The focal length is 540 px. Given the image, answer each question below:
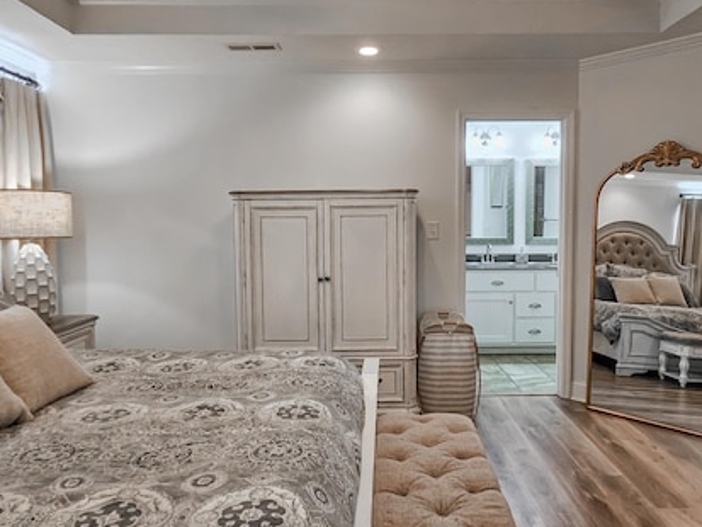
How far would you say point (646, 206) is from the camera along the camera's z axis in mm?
3418

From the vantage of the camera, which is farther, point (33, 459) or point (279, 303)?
point (279, 303)

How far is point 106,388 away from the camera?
1.96 meters

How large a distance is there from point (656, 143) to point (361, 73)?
6.75ft

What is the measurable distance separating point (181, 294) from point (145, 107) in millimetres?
1370

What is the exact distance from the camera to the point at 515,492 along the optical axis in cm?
257

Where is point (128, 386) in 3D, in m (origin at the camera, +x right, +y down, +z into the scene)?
(-0.78, 0.43, 1.97)

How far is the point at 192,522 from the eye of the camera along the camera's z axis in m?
1.06

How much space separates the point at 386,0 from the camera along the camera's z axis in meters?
3.08

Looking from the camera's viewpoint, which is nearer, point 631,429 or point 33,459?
point 33,459

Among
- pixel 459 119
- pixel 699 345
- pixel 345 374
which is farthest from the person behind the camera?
pixel 459 119

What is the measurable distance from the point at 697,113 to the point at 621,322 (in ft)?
4.67

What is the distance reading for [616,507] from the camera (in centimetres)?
240

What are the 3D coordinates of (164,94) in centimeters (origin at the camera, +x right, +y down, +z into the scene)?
(-133, -122, 391)

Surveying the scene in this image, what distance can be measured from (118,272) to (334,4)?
7.95ft

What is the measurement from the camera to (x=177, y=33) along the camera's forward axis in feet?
10.5

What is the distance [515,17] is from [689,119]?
1.31 meters

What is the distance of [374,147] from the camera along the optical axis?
3.88 metres

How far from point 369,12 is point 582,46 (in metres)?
1.38

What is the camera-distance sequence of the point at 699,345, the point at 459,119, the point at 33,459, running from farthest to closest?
the point at 459,119 > the point at 699,345 > the point at 33,459

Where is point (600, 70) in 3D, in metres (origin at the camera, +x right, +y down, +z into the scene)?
(1.74, -1.34, 3.61)

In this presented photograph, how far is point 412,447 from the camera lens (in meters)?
1.95

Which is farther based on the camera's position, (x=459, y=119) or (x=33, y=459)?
(x=459, y=119)
